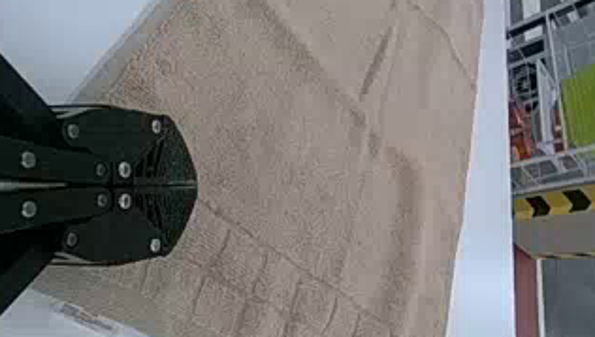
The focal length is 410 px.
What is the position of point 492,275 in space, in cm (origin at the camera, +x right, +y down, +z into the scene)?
(22.3, 12.3, 44.4)

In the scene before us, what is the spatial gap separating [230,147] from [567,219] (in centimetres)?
243.3

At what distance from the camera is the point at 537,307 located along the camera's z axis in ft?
8.606

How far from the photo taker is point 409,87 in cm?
41.3

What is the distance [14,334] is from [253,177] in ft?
0.453

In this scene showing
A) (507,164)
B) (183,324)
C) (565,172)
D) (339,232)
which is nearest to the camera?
(183,324)

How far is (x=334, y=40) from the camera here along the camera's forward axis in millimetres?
349

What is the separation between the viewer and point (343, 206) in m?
0.309

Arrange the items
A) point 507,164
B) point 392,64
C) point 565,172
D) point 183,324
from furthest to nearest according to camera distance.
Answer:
point 565,172, point 507,164, point 392,64, point 183,324

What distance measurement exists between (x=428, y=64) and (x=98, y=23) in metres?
0.341

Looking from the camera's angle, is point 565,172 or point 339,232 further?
point 565,172

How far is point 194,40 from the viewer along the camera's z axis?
10.04 inches

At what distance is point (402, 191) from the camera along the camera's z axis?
1.185 ft

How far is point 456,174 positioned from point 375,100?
0.471 feet

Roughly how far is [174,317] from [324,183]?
0.139 m

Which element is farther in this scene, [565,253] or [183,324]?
[565,253]

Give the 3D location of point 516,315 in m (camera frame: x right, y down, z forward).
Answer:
(1.362, 0.913, 2.388)

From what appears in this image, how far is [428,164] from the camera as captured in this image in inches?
15.81

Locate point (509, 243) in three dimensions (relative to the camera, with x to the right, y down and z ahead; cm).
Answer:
(26.9, 9.6, 49.3)

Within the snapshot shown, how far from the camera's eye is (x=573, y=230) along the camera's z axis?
220.9 cm

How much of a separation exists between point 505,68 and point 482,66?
0.085 m

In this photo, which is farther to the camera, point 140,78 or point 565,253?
point 565,253

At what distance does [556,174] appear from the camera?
6.388 ft
